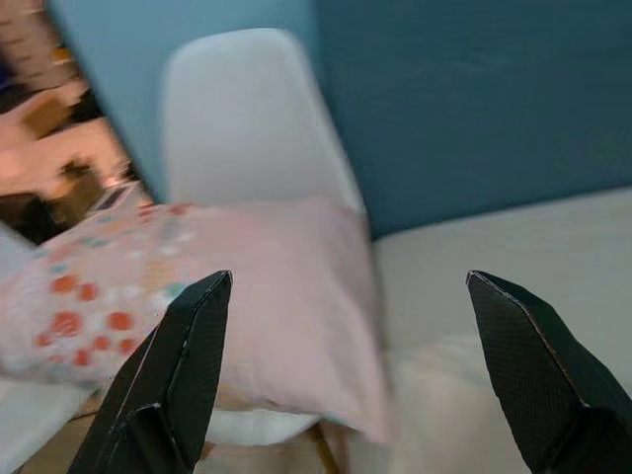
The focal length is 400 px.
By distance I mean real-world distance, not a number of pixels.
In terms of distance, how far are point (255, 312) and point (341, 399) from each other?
13.7 cm

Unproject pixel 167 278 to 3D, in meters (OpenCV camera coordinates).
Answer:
(-0.187, 0.059, 0.507)

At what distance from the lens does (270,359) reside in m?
0.447

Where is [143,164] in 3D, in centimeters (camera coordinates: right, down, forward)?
(-34.6, -13.8, 80.9)

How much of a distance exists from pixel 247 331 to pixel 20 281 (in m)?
0.358

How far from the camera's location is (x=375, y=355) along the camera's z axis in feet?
1.504

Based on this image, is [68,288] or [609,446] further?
[68,288]

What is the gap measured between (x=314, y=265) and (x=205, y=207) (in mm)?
235

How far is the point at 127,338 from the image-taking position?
49.4 cm

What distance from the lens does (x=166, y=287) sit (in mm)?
499

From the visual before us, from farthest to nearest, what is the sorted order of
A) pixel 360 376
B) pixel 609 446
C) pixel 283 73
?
pixel 283 73 > pixel 360 376 > pixel 609 446

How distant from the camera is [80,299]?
52.8 centimetres

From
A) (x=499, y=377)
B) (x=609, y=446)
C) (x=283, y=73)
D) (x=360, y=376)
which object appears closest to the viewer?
(x=609, y=446)

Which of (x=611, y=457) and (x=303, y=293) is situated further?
(x=303, y=293)

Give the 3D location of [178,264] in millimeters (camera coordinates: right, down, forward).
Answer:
(-177, 41, 520)

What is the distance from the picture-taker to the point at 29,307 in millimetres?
542

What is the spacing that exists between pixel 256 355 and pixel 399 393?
162 millimetres

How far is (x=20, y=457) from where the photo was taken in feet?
1.914

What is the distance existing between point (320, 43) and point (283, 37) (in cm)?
5.8

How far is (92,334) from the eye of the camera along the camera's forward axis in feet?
1.671

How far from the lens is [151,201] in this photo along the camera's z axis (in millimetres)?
866

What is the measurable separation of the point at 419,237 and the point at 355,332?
0.367m

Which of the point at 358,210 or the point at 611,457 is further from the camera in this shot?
the point at 358,210
